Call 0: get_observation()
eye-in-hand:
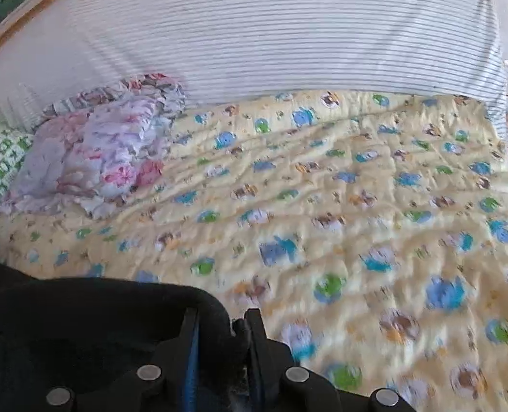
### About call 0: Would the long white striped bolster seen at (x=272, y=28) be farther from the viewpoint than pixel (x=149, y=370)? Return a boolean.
True

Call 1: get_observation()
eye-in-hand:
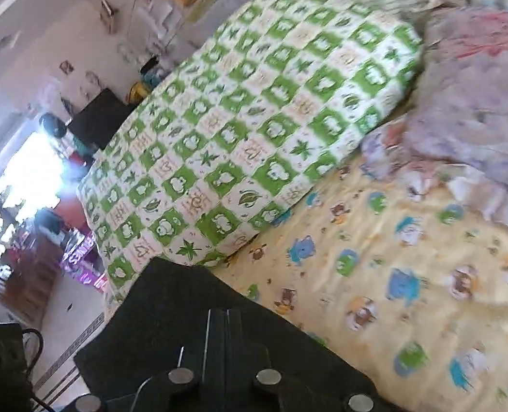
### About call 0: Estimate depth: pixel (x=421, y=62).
Depth: 43.1 cm.

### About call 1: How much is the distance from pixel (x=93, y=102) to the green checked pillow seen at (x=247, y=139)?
Best guess: 268.5 cm.

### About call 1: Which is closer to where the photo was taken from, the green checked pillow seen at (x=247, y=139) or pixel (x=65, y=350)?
It looks like the green checked pillow seen at (x=247, y=139) is nearer.

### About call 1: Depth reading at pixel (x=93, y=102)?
The camera is 241.0 cm from pixel (x=93, y=102).

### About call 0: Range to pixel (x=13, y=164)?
Roughly 56.5 cm.

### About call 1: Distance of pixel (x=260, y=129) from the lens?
It's about 37.4 cm away.

